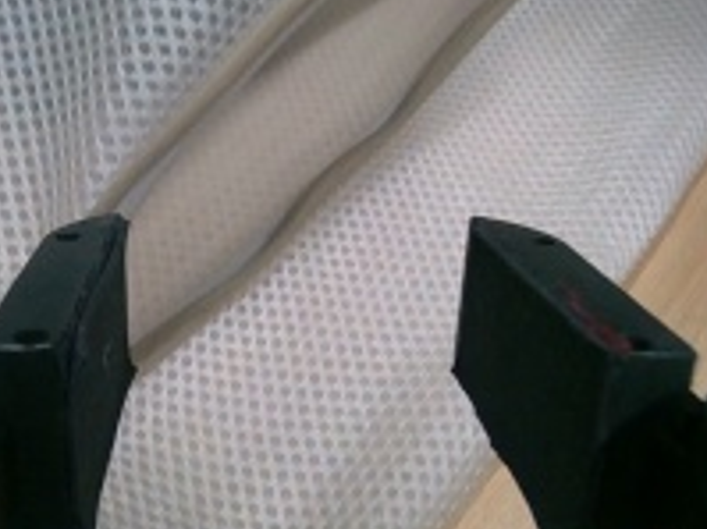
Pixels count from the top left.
Q1. At what distance from the camera does the spot at pixel (499,335) appear? Use a full sentence.
A1. The depth at the spot at pixel (499,335) is 9.5 cm.

Q2. Of the spot at pixel (506,33) and the spot at pixel (349,385), which lies nearer to the camera? Use a full sentence.
A2. Of the spot at pixel (506,33) and the spot at pixel (349,385), the camera is closer to the spot at pixel (349,385).

Q3. Does the spot at pixel (33,392) appear deeper in the image than the spot at pixel (502,371)? Yes or no?
A3. No

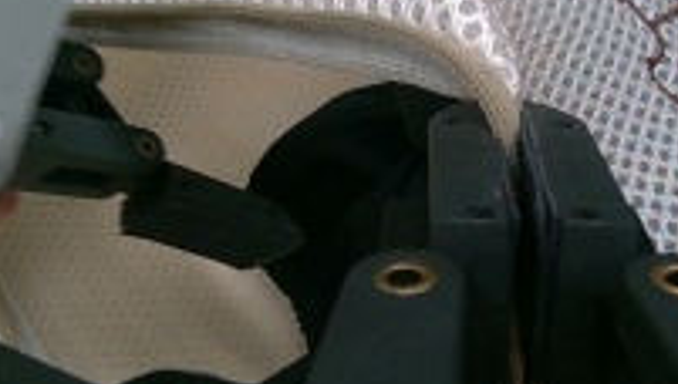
Q4. At what distance from the camera does the spot at pixel (339,183) appear? Use a full sentence.
A4. The depth at the spot at pixel (339,183) is 24.1 cm.

Q5. Of the spot at pixel (635,109) and the spot at pixel (170,106), which lies nearer to the camera? Use a full sentence.
A5. Of the spot at pixel (635,109) and the spot at pixel (170,106), the camera is closer to the spot at pixel (635,109).

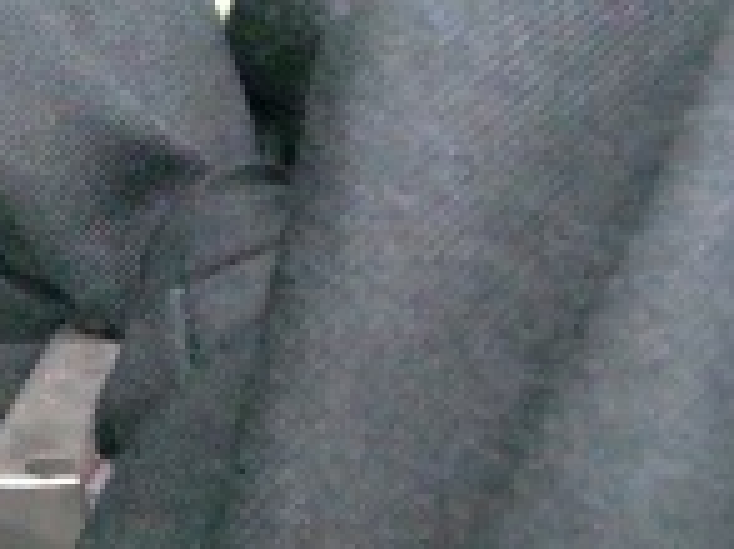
Q6. At what distance from the camera does the spot at pixel (626,386) appear? Use a full sentence.
A6. The depth at the spot at pixel (626,386) is 6.7 cm.

Q7. Of the spot at pixel (641,431) and the spot at pixel (112,232), which lies nearer to the camera? Use a full sentence.
A7. Of the spot at pixel (641,431) and the spot at pixel (112,232), the camera is closer to the spot at pixel (641,431).

